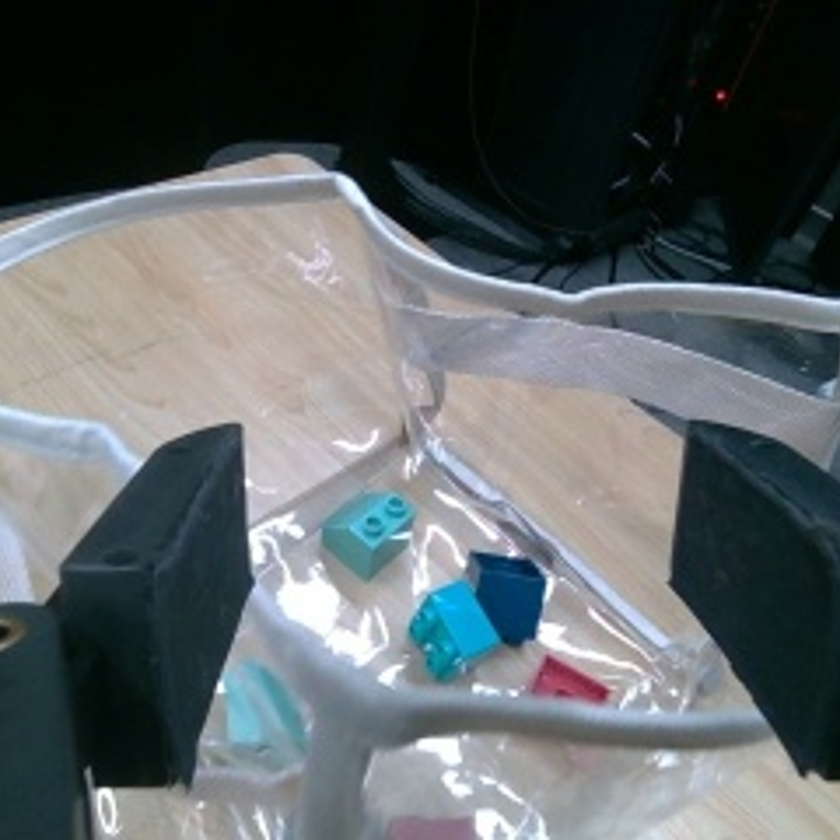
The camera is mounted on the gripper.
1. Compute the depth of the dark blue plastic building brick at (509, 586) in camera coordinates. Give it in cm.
Roughly 33.9 centimeters
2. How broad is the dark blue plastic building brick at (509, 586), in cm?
Roughly 2.8 centimeters
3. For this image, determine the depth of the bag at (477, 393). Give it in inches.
Roughly 18.3 inches
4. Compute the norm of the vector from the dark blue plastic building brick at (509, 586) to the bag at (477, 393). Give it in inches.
Roughly 6.1 inches
